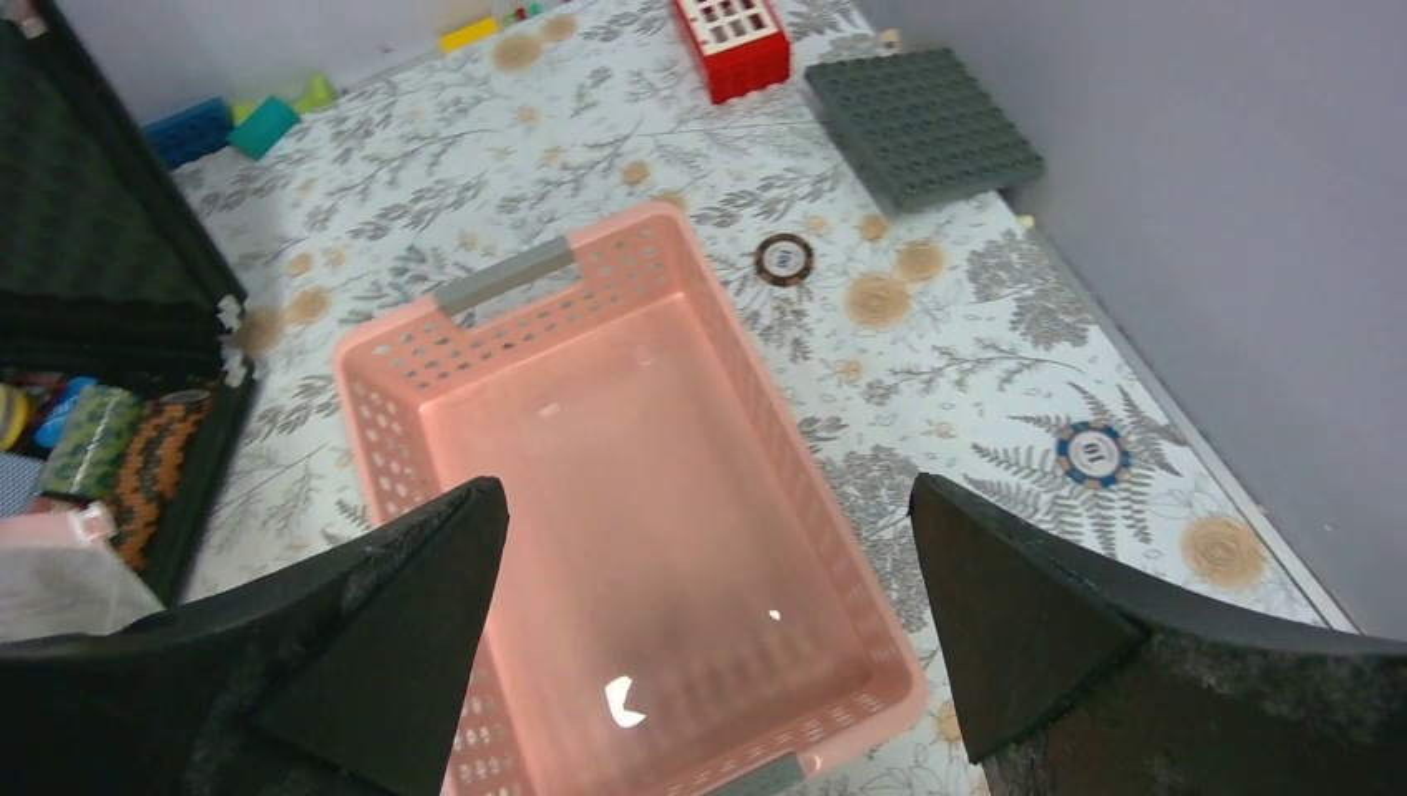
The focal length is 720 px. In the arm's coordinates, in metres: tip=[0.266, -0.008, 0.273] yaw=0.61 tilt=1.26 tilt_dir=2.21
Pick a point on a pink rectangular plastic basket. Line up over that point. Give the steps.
Pink rectangular plastic basket: at (696, 667)
Going straight down, the gripper lands at: (765, 618)
Error right in the picture ≈ -0.039 m
Error up in the picture ≈ -0.026 m
Picture right, in the arm's axes = (cos(yaw), sin(yaw)) = (cos(0.61), sin(0.61)) = (0.820, 0.573)
Picture up, in the arm's axes = (-sin(yaw), cos(yaw)) = (-0.573, 0.820)
Move = error right × picture right + error up × picture up = -0.039 × (0.820, 0.573) + (-0.026) × (-0.573, 0.820) = (-0.017, -0.044) m
Target = tip + move = (0.266, -0.008) + (-0.017, -0.044) = (0.249, -0.052) m
Length of the move = √((-0.017)² + (-0.044)²) = 0.047 m
Lined up before the move (within 0.02 m)? 0.047 ≥ 0.02, so no
